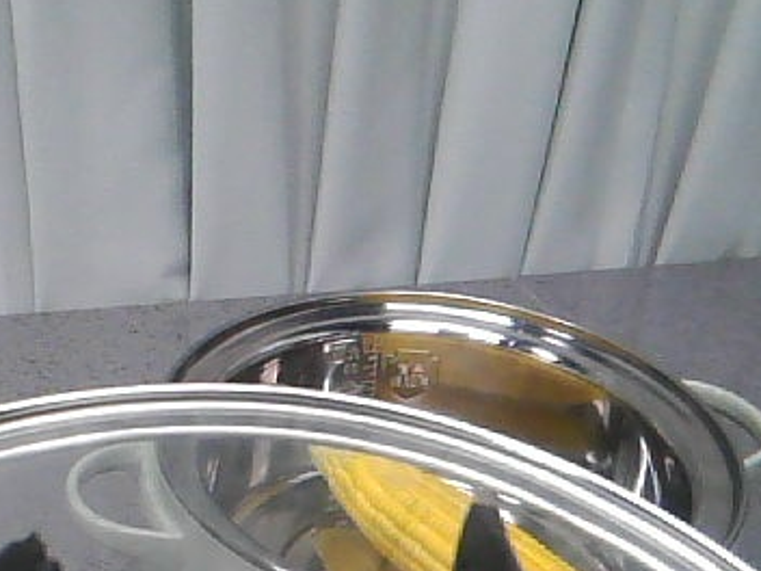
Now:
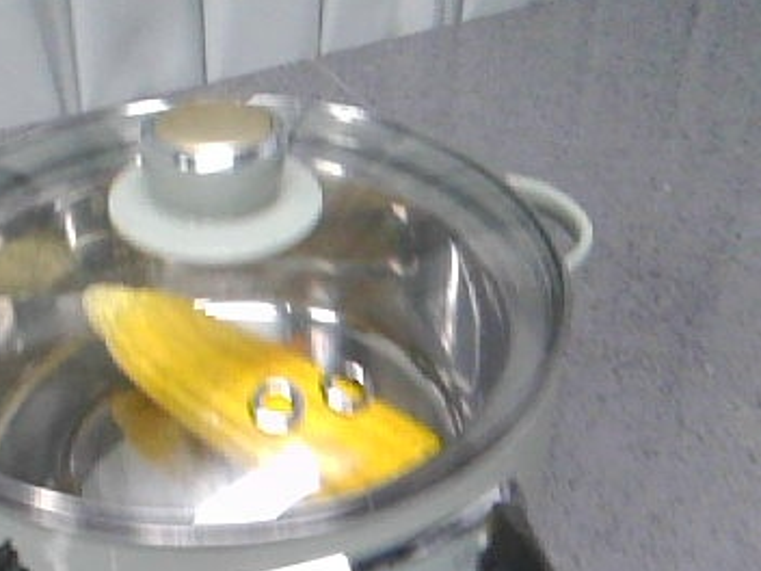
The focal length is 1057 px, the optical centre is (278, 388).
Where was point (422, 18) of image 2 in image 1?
[619, 257]
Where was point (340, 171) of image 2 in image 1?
[550, 361]
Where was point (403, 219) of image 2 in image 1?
[602, 414]
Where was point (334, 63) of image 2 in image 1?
[532, 284]
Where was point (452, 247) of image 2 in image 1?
[644, 444]
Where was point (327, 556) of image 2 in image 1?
out of view
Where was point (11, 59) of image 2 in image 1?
[260, 241]
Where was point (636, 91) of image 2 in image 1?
out of view
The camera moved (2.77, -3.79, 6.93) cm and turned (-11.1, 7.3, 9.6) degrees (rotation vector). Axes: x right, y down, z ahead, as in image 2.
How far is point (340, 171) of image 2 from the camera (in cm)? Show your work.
Same point in image 1: (550, 361)
Lens distortion: small
Corrected for the turn = (550, 361) rotated by (11.1, -7.3, -9.6) degrees = (390, 122)
Parallax in x = 390 - 340 = 50 px
Pixels from centre = 390 - 278 = 112 px
Depth = (focal length * move right - pixels from centre * move ahead) / parallax = (1057 * 2.77 - 112 * 6.93) / 50 = (2927.89 - 776.16) / 50 = 2151.73 / 50 = 43.0 cm
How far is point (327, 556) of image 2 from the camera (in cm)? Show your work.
Same point in image 1: out of view, so can't triangulate
Depth by eye ≈ 29.2 cm
